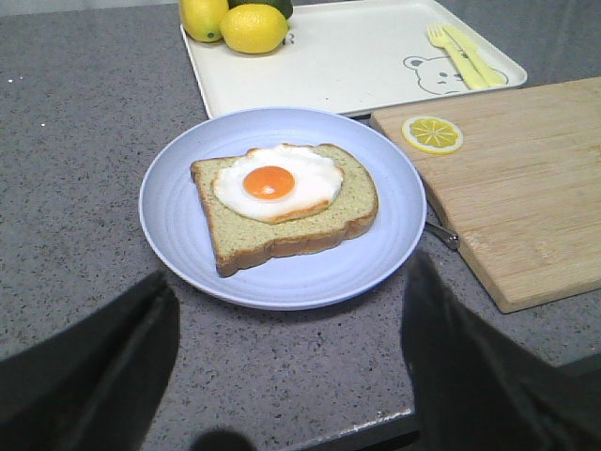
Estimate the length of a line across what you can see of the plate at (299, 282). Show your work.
True span ≈ 21.6 cm
Edge pixels: (139, 208), (425, 208)
Span in pixels = 425 - 139 = 286 px
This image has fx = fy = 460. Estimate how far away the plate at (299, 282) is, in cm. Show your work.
Distance = focal length * true span / span in pixels = 460 * 21.6 / 286 = 34.7 cm
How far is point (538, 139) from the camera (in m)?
0.461
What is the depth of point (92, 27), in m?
0.619
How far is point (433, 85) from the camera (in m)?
0.547
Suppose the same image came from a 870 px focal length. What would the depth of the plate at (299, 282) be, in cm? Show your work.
Distance = focal length * true span / span in pixels = 870 * 21.6 / 286 = 65.7 cm
